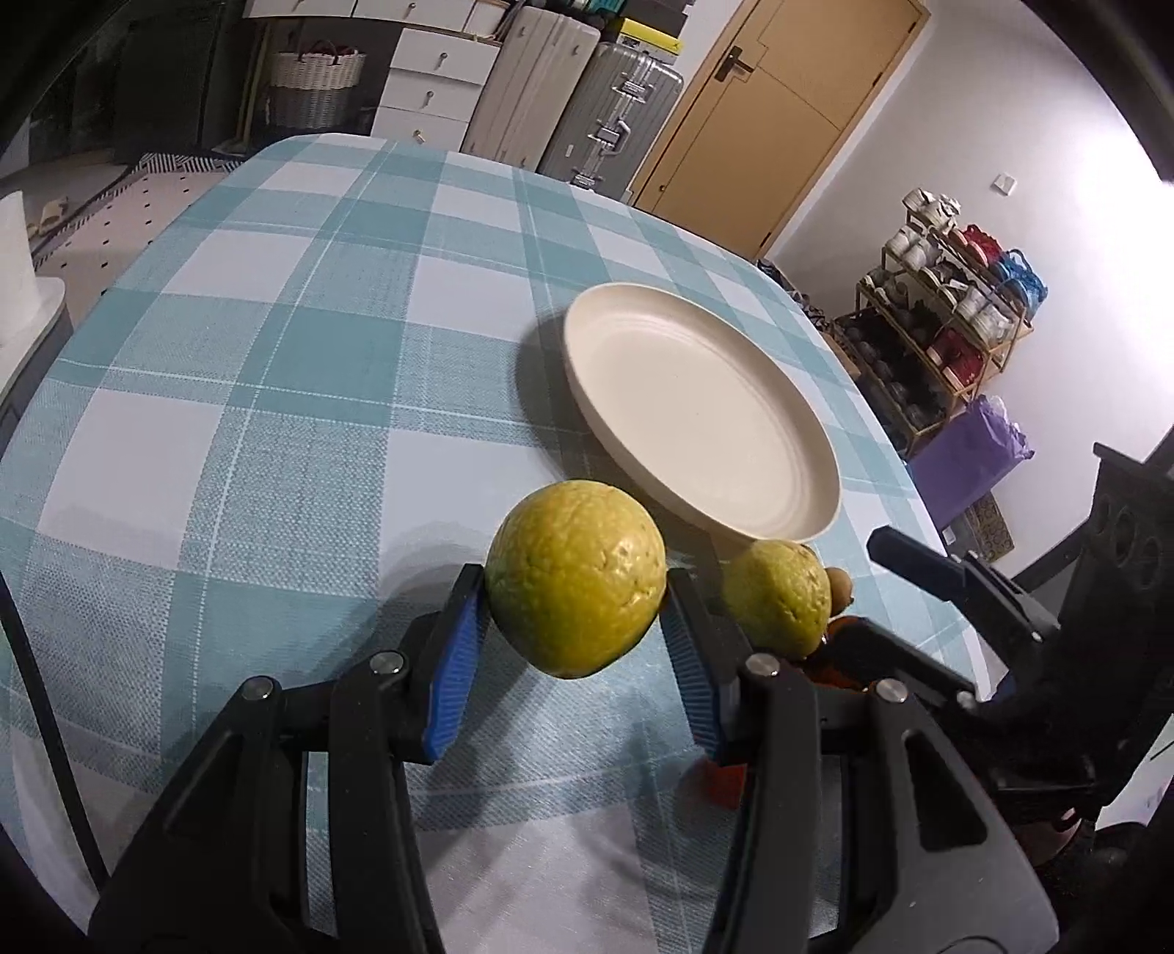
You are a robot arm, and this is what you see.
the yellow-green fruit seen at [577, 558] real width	0.05 m
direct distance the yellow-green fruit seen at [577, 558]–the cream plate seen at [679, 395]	0.19 m
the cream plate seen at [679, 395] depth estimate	0.27 m
